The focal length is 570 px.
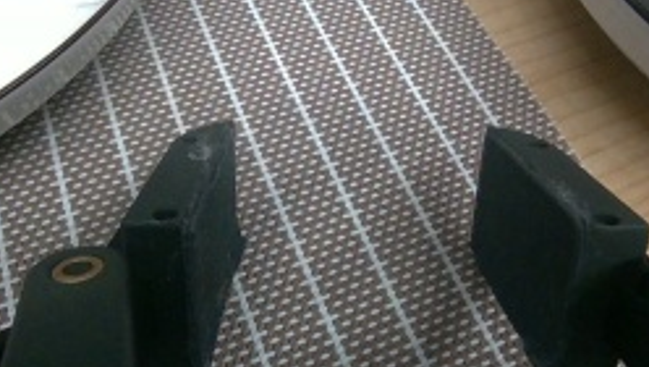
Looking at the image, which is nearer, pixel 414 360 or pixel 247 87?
pixel 414 360

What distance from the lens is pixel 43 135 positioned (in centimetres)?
11.5

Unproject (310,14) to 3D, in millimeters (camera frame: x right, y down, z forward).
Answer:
(-4, -41, 135)

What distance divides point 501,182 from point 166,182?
0.156 ft

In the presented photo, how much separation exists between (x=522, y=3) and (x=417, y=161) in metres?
0.057

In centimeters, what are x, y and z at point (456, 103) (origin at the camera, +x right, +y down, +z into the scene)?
(2.9, -1.8, 12.6)

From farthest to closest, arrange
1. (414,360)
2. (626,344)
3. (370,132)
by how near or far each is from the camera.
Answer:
(370,132) → (414,360) → (626,344)

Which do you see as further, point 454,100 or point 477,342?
point 454,100

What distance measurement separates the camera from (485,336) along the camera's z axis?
103 mm

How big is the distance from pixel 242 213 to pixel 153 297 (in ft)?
0.134

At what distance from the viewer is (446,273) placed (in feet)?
0.354

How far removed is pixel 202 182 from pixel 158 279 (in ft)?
0.050

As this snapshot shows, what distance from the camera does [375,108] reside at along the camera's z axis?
0.124 m

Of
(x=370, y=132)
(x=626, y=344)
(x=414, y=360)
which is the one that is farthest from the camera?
(x=370, y=132)

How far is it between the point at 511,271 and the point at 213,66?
0.258 feet

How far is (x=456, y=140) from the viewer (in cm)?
12.2

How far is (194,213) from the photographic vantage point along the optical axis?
0.237ft

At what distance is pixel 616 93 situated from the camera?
5.20 inches

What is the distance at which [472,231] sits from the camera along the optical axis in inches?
4.19

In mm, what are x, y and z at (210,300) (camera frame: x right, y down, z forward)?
(-16, 16, 78)

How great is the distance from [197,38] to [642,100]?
0.103 metres

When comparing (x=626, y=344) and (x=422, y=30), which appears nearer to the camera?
(x=626, y=344)

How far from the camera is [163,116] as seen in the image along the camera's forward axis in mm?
119
